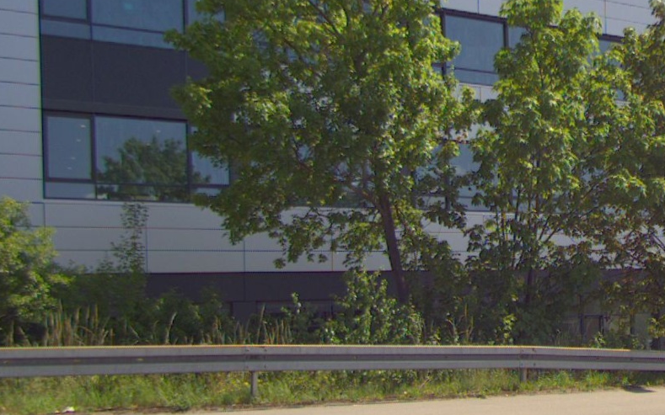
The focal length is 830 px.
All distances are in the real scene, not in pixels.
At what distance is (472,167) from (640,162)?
313cm

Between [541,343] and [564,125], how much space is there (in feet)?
12.2

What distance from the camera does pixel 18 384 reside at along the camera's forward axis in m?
10.6

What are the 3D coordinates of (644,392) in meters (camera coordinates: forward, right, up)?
(11.05, 4.40, -2.50)

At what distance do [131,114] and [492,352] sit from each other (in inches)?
653

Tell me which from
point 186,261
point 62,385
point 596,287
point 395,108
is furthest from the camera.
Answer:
point 186,261

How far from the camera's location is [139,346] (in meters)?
10.0

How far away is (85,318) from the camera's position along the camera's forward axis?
1163cm

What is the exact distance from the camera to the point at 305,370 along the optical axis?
11619mm

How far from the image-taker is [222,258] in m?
25.8

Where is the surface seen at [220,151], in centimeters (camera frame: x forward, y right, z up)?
(1375, -168, 83)

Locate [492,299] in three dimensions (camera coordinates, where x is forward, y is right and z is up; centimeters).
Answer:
(1323, 259, -142)

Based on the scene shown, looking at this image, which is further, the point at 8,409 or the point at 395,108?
the point at 395,108

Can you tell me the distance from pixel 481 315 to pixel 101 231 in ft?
47.6

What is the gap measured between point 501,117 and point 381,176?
11.7 feet

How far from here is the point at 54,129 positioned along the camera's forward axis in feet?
81.5

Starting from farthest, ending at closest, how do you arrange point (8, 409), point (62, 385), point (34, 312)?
point (34, 312)
point (62, 385)
point (8, 409)

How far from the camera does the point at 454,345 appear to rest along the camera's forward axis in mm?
11411

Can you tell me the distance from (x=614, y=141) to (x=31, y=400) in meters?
10.8

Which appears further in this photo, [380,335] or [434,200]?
[434,200]

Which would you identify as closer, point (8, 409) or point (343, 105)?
point (8, 409)

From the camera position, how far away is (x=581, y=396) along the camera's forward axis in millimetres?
10749

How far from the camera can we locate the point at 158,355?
10191 mm
